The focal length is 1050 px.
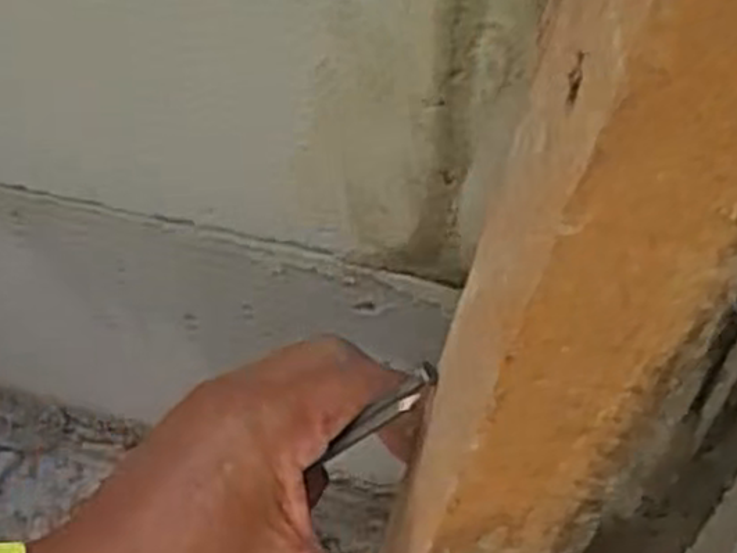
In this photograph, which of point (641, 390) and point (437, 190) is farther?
point (437, 190)

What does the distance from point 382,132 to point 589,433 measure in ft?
0.41

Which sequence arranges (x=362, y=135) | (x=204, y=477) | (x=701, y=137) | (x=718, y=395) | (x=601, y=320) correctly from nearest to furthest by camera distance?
(x=701, y=137) < (x=601, y=320) < (x=204, y=477) < (x=362, y=135) < (x=718, y=395)

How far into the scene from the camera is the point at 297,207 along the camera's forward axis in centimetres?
36.3

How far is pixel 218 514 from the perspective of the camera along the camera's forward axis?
0.951ft

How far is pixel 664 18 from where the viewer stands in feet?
0.50

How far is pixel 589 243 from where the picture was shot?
189 millimetres

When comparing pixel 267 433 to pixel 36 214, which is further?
pixel 36 214

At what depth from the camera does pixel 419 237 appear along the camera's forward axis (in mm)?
359

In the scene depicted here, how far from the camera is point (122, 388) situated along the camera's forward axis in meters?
0.51

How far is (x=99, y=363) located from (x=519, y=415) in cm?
31.4

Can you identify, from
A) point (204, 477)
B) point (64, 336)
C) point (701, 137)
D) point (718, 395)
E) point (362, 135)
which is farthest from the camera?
point (64, 336)

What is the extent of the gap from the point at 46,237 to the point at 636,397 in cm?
28.0

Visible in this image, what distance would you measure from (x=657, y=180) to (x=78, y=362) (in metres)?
0.38

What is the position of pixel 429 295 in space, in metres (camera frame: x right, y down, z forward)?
(0.022, 0.007, 0.387)

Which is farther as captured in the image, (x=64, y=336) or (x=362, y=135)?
(x=64, y=336)

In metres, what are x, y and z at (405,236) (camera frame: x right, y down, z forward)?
(0.013, -0.014, 0.360)

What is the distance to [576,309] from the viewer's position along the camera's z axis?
0.668 feet

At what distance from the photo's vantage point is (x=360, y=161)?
1.096 ft

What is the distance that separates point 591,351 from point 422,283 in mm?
171

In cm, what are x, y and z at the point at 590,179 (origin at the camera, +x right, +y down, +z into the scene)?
(3.7, -1.6, 17.7)

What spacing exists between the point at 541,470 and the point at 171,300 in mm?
232

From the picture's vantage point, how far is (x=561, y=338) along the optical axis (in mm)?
210
